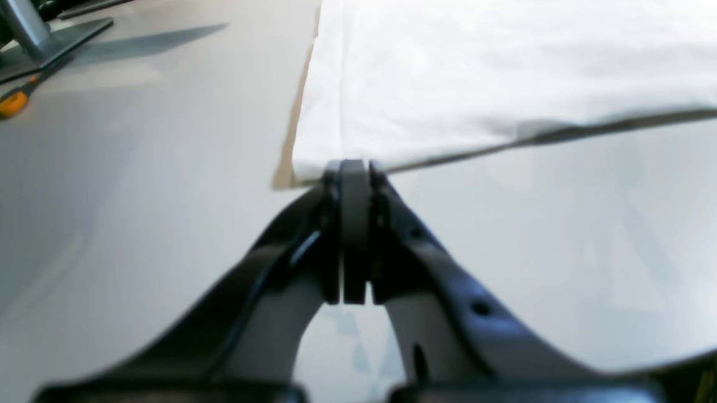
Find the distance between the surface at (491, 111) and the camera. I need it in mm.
The surface at (491, 111) sits about 208 millimetres away.
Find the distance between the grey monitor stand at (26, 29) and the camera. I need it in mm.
The grey monitor stand at (26, 29) sits about 536 millimetres away.
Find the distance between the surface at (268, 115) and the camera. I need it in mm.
The surface at (268, 115) sits about 277 millimetres away.
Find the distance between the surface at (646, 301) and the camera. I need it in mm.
The surface at (646, 301) sits about 123 millimetres away.
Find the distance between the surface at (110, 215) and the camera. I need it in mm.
The surface at (110, 215) sits about 229 millimetres away.
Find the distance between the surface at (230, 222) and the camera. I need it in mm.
The surface at (230, 222) sits about 196 millimetres away.
